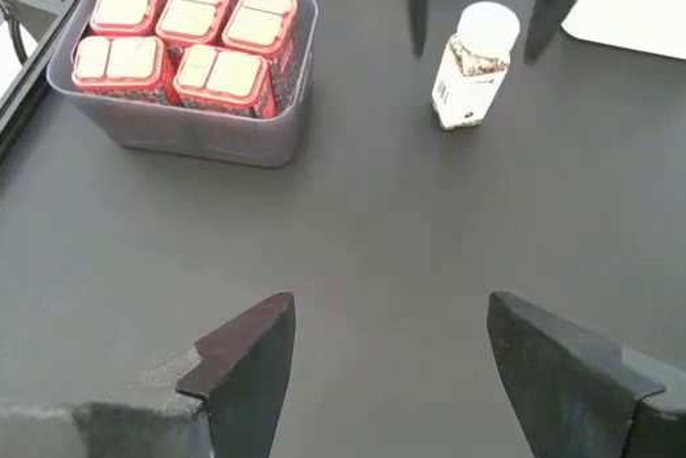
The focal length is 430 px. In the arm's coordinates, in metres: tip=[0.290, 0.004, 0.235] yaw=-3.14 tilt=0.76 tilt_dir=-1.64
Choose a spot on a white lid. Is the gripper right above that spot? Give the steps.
White lid: pixel (488, 24)
Going straight down, the gripper lands at: (343, 393)
Offset right in the picture: about 0.101 m
Offset up in the picture: about 0.255 m
Picture right, in the arm's axes = (cos(yaw), sin(yaw)) = (cos(-3.14), sin(-3.14)) = (-1.000, -0.002)
Picture up, in the arm's axes = (-sin(yaw), cos(yaw)) = (0.002, -1.000)
Move = offset right * picture right + offset up * picture up = 0.101 * (-1.000, -0.002) + 0.255 * (0.002, -1.000) = (-0.100, -0.255) m
Target = tip + move = (0.290, 0.004) + (-0.100, -0.255) = (0.190, -0.251) m
Length of the move = sqrt((-0.100)^2 + (-0.255)^2) = 0.274 m
Lined up (within 0.02 m)? 0.274 >= 0.02, so no
